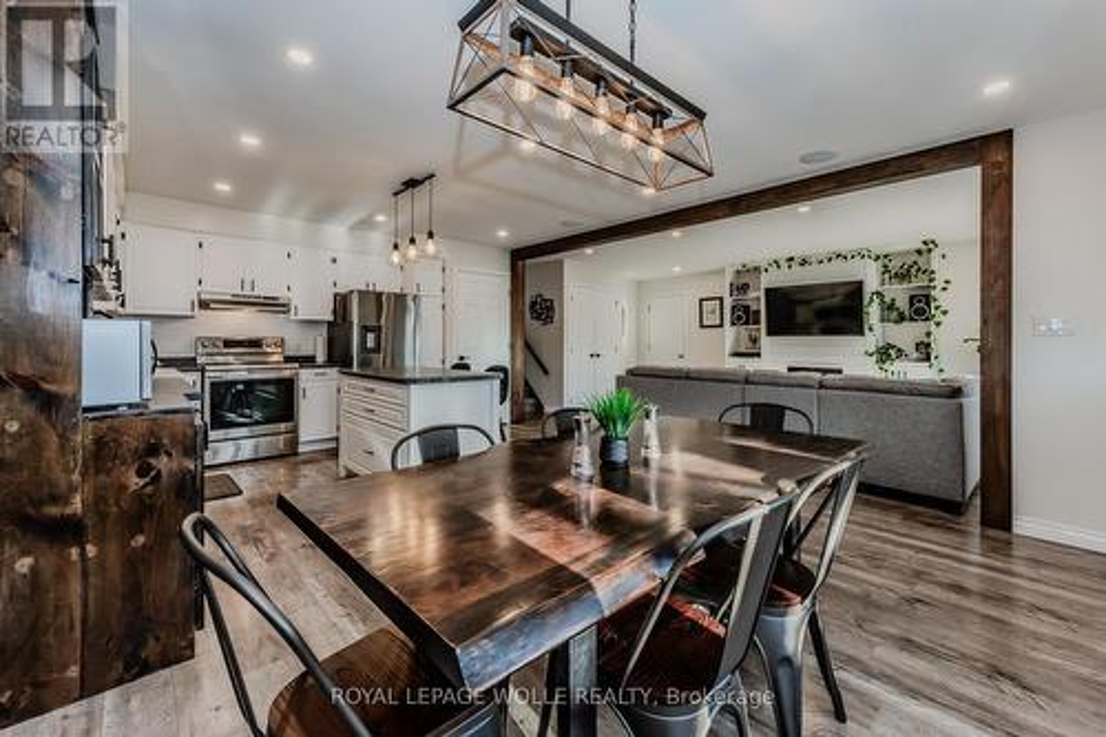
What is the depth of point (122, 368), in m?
1.794
